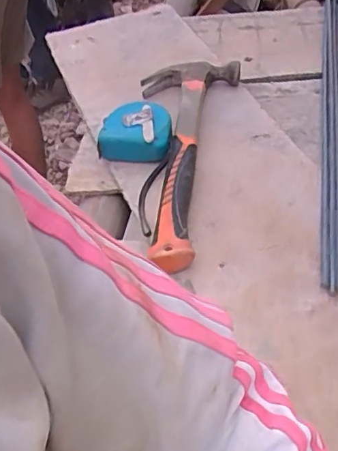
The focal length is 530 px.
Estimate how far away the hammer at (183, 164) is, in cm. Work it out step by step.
Opposite edges: (187, 63), (183, 271)
Real size parallel to the image plane ≈ 22.8 cm
Apparent size = √((187 - 183)² + (271 - 63)²) = 208 px
Distance from the camera = focal length × real size / apparent size = 530 × 22.8 / 208 = 58.1 cm
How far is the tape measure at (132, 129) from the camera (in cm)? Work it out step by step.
Opposite edges: (97, 133), (172, 133)
Real size parallel to the image plane ≈ 8.4 cm
Apparent size = 172 - 97 = 75 px
Distance from the camera = focal length × real size / apparent size = 530 × 8.4 / 75 = 59.4 cm
